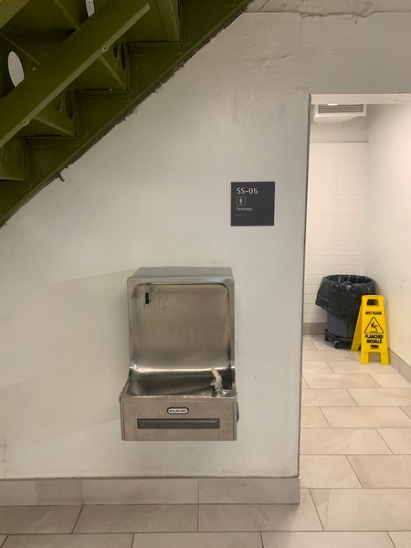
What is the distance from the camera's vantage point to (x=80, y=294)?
2125mm

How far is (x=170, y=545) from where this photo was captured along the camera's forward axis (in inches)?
77.9

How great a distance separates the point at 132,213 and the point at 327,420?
2168mm

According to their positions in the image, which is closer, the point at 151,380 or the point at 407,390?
the point at 151,380

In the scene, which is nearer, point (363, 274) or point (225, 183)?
point (225, 183)

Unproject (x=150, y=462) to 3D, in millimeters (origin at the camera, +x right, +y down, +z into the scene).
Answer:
(-310, 1058, 2268)

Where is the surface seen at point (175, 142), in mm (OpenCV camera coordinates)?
(-146, -649, 1989)

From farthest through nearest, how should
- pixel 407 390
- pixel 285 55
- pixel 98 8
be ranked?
pixel 407 390 > pixel 285 55 > pixel 98 8

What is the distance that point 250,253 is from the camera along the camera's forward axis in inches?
81.7

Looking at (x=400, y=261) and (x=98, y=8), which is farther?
(x=400, y=261)

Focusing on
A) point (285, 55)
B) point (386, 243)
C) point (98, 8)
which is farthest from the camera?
point (386, 243)

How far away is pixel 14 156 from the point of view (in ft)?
6.02

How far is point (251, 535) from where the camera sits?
2035 mm

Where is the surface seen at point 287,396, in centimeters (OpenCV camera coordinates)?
(45, 67, 221)

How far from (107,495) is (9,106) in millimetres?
2025

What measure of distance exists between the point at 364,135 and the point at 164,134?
3.50 m

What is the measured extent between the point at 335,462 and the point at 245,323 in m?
1.20

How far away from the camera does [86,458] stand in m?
2.27

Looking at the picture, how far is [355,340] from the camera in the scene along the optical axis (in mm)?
4406

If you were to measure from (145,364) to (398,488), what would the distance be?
5.37 ft

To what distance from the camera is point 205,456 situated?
2256 millimetres

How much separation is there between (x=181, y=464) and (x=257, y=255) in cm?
124

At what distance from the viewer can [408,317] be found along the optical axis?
3662mm
